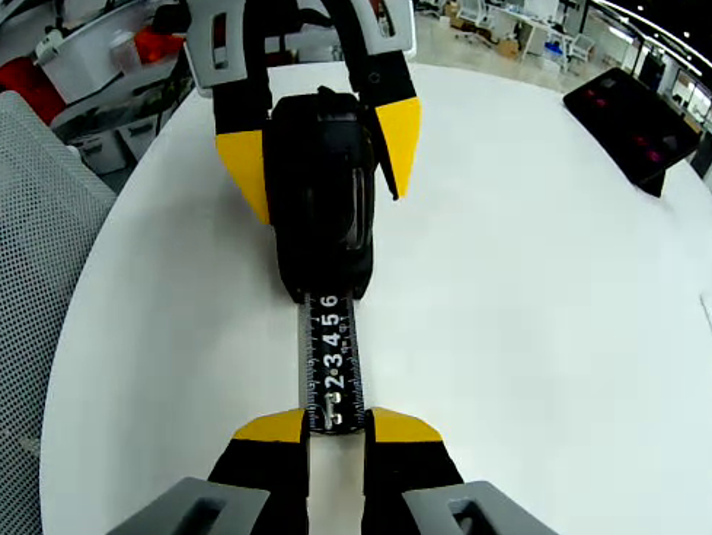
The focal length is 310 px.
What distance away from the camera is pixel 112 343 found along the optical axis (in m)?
0.137

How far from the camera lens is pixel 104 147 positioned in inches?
40.52

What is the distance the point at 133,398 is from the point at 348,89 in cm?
37.1

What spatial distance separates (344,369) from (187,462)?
9.0 centimetres

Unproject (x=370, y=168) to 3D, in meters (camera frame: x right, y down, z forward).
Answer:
(0.006, -0.040, 0.121)

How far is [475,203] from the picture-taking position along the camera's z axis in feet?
0.681

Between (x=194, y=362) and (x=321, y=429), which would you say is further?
(x=194, y=362)

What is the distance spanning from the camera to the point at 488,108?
12.48 inches

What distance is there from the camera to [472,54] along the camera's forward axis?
2.571 m

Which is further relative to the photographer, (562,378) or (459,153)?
(459,153)

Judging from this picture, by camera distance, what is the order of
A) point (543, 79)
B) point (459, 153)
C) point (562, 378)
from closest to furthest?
1. point (562, 378)
2. point (459, 153)
3. point (543, 79)

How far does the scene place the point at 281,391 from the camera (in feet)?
0.436

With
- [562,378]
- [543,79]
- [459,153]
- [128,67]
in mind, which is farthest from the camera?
[543,79]

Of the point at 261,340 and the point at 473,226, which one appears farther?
the point at 473,226

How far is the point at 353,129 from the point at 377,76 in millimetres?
29

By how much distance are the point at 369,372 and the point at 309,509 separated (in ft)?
0.234

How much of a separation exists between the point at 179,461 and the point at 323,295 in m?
0.112

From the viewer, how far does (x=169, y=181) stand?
22.2cm

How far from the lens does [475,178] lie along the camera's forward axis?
0.225 meters

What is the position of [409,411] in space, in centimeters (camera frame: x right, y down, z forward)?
(2.5, 6.6, 12.9)

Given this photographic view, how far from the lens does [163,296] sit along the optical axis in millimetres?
158

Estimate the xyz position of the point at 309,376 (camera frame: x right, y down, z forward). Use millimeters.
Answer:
(-20, 47, 126)

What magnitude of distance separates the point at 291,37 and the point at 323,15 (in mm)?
144
